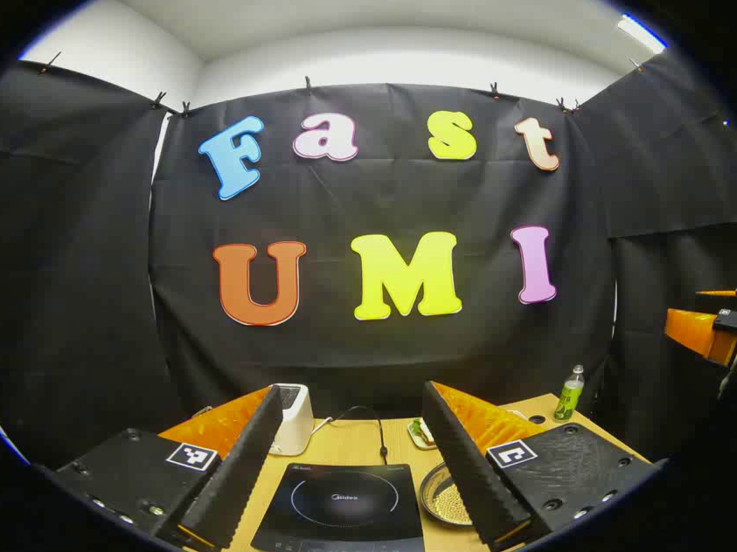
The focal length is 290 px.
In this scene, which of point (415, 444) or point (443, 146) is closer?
point (415, 444)

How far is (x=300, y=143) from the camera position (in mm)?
816

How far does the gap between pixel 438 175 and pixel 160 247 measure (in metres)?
0.991

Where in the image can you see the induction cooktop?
(342, 512)

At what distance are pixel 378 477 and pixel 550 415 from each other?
545 mm

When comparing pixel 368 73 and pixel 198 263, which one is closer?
pixel 198 263

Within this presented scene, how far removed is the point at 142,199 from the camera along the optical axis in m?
0.700

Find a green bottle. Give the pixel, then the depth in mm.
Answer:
(569,393), 528 mm

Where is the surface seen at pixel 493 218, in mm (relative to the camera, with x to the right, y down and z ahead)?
(415, -211, 841)

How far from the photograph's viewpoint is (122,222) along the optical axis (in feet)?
2.058

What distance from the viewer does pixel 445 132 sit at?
0.849m

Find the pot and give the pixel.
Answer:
(445, 495)

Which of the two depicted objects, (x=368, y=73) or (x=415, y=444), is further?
(x=368, y=73)

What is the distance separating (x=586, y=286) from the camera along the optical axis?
0.817 metres

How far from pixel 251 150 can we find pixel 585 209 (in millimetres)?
1269

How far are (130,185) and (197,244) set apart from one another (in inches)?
14.53

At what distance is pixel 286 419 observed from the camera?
1.683 ft

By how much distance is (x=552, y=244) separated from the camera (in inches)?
32.75

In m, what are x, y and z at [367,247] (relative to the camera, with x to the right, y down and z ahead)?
(-0.002, -0.096, 0.829)

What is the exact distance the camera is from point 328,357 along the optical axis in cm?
80.8
